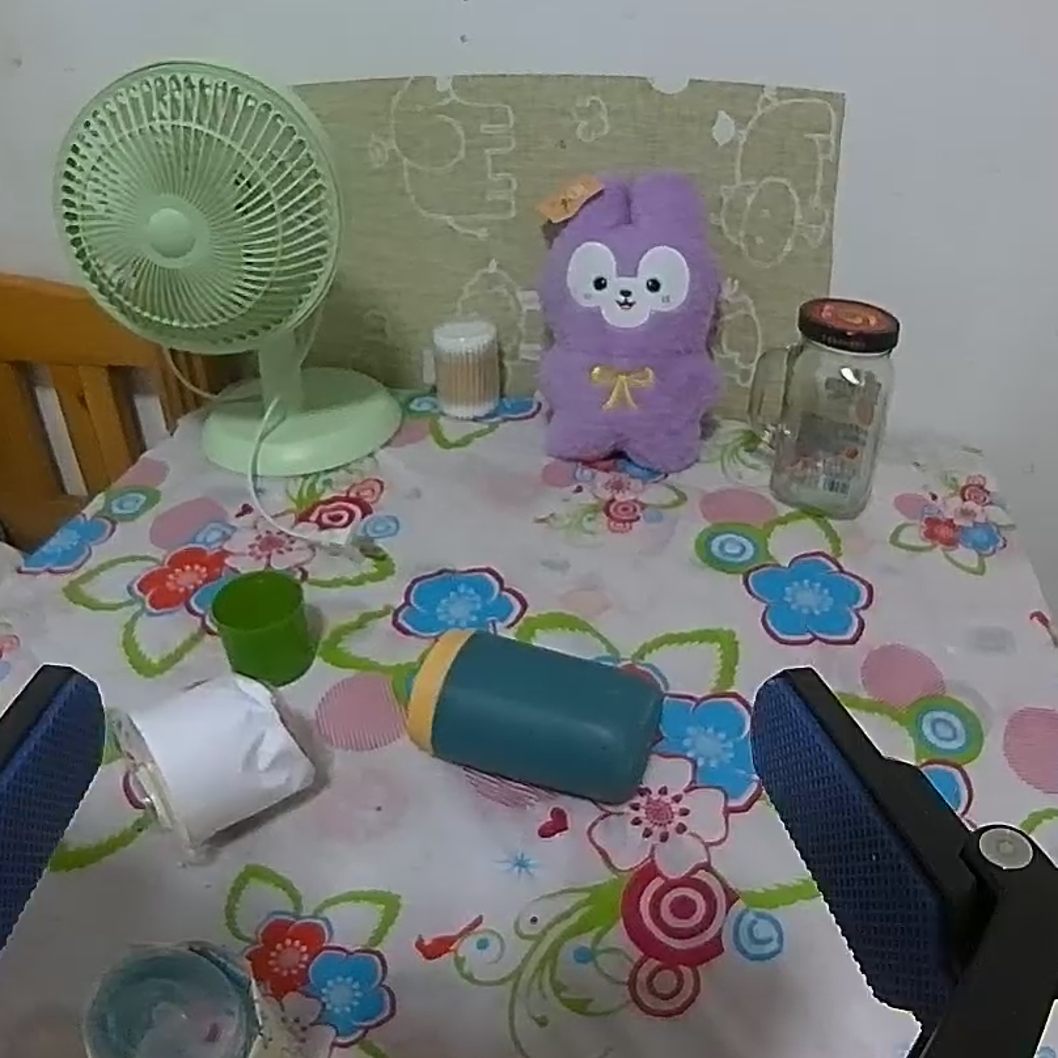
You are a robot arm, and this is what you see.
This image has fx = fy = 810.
Prompt: Ignoring how they appear in the image, which is bigger: the purple plush toy or the small green cup?
Response: purple plush toy

Prompt: In screen terms, is the green fan up or down from the small green cup?
Response: up

Prompt: Which way, up or down in the image, would the small green cup have to slide to end up at the purple plush toy?
Response: up

Prompt: For a robot that picked up the green fan, which way would it carry it to reach the purple plush toy, left or right in the frame?
Response: right

Prompt: Moving the purple plush toy toward the small green cup: is that a move to the left or to the right in this view?
Response: left

